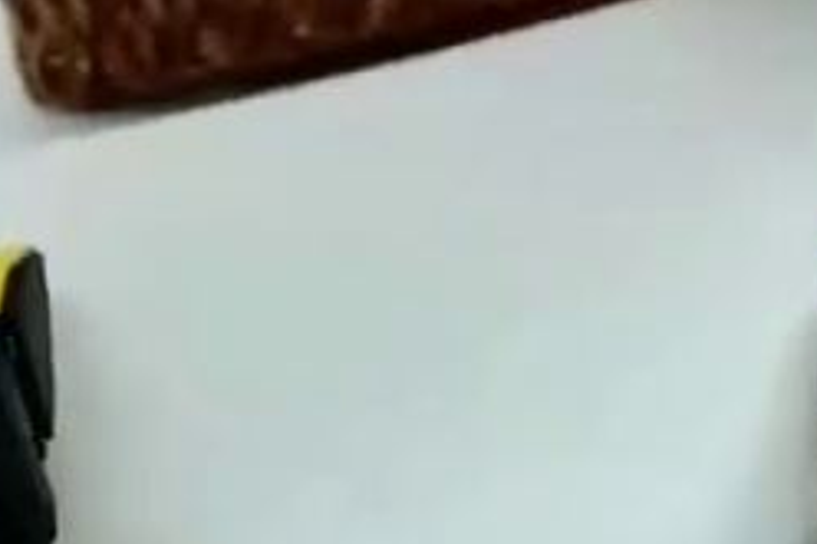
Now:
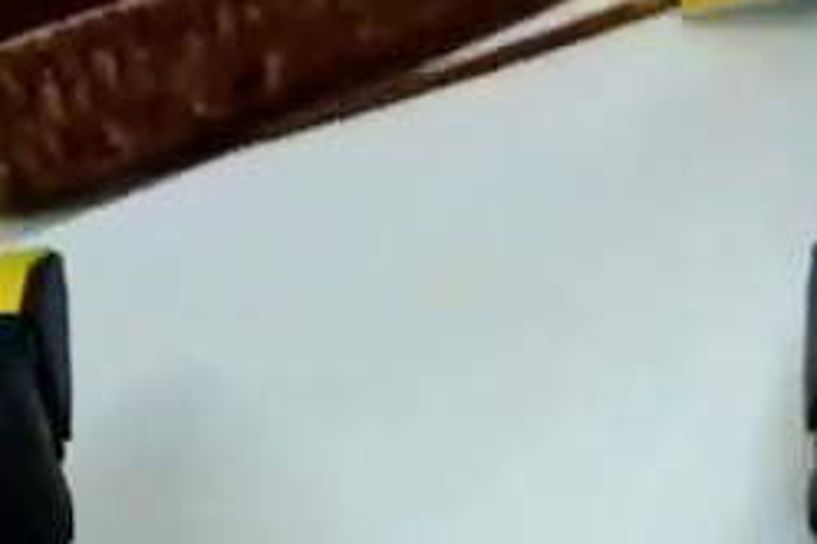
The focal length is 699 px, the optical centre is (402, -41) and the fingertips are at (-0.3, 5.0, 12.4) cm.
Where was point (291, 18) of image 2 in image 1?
out of view
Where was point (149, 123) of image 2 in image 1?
[250, 36]
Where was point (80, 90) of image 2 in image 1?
out of view
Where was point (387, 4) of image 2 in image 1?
out of view
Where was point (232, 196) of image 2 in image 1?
[306, 127]
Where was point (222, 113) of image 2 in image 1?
[321, 40]
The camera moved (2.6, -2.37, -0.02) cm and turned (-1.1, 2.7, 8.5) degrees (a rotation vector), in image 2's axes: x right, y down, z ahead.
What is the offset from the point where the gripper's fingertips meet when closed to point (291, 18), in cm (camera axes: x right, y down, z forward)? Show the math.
Match in image 1: out of view, so can't triangulate
Depth: about 21.8 cm
Right of the camera = (x - centre x) * depth / focal length = (291 - 402) * 21.8 / 699 = -3.5 cm
Down from the camera = (y - centre y) * depth / focal length = (18 - (-41)) * 21.8 / 699 = 1.8 cm
Offset = (right, down, depth) - fingertips = (-3.5, 1.8, 21.8) - (-0.3, 5.0, 12.4) = (-3.2, -3.2, 9.4) cm
Would the fingertips close on that exact spot? no
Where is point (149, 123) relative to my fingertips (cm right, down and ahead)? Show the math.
Match in image 1: (250, 36)
Lens distortion: too large to triangulate
Depth: about 19.9 cm
Right of the camera: about -7.7 cm
Down from the camera: about 5.0 cm
Offset = (right, down, depth) - fingertips = (-7.7, 5.0, 19.9) - (-0.3, 5.0, 12.4) = (-7.4, 0.0, 7.5) cm
Would the fingertips close on that exact spot? no
